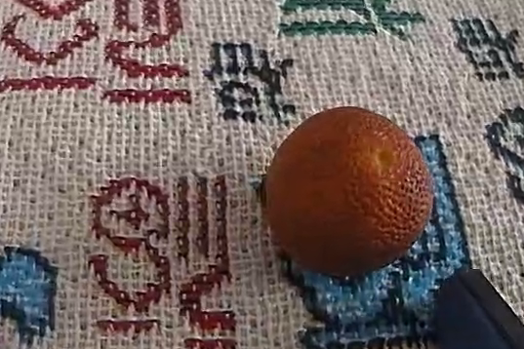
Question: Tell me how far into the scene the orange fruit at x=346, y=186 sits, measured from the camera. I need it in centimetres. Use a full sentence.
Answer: The camera sees the orange fruit at x=346, y=186 at a depth of 9.8cm.

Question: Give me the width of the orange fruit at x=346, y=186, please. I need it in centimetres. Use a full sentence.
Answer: The real width of the orange fruit at x=346, y=186 is roughly 3.1cm.

